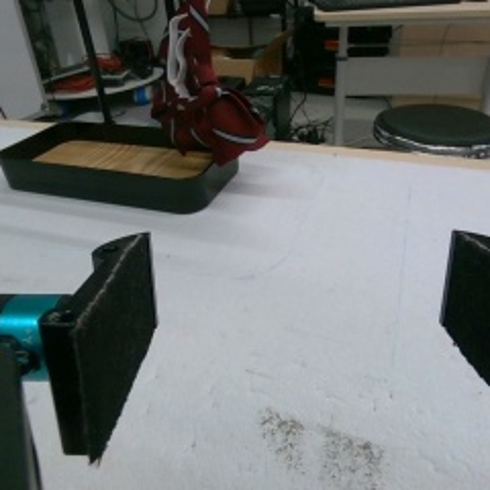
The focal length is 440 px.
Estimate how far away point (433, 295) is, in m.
0.253
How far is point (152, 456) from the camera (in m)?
0.179
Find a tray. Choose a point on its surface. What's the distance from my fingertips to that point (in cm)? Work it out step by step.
Where the fingertips would meet: at (287, 278), depth ≈ 11.2 cm
Tray: at (117, 178), depth ≈ 34.0 cm
Ahead = object depth - fingertip depth = 34.0 - 11.2 = 22.8 cm
Right of the fingertips ≈ -11.2 cm
Down from the fingertips ≈ -6.0 cm
Straight-line distance = sqrt(ahead^2 + right^2 + down^2) = sqrt(22.8^2 + (-11.2)^2 + (-6.0)^2) = 26.1 cm
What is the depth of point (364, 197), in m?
0.352
